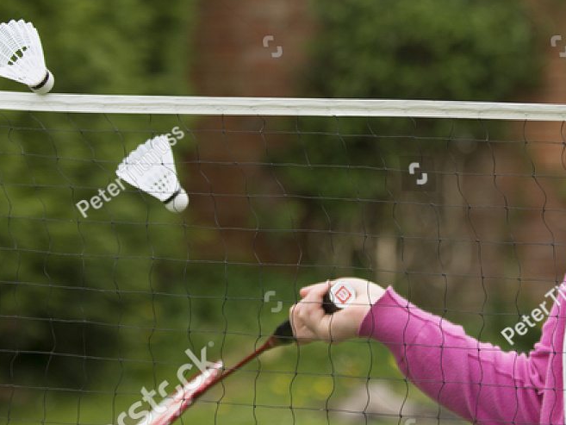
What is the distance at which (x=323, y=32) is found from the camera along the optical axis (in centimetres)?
882

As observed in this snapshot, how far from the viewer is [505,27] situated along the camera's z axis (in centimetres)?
829

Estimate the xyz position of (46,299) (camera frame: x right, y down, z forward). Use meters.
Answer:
(-1.38, 0.51, 6.54)

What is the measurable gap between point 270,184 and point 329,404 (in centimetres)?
275

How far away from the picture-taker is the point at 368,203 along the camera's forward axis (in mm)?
8634

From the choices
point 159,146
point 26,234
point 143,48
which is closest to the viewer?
point 159,146

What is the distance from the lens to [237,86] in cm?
927

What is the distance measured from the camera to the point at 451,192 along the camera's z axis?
846 cm

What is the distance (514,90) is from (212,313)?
2.97 m

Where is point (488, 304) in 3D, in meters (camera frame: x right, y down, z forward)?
(1.58, 0.71, 8.13)

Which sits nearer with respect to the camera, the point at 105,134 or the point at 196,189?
the point at 105,134

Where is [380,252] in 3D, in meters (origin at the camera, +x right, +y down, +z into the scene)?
(0.77, 0.32, 8.52)

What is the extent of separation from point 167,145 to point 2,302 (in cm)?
406

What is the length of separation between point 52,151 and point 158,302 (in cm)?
190

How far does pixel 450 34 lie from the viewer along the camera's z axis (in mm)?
8190

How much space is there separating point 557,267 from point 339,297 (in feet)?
22.0

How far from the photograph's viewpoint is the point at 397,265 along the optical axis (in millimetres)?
8371

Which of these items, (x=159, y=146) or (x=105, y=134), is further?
(x=105, y=134)

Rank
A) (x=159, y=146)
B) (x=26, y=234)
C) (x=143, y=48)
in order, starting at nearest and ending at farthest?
(x=159, y=146)
(x=26, y=234)
(x=143, y=48)

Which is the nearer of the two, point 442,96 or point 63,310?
point 63,310

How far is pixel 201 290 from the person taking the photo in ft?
30.2

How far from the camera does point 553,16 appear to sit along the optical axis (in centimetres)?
835

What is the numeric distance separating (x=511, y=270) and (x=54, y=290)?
366cm
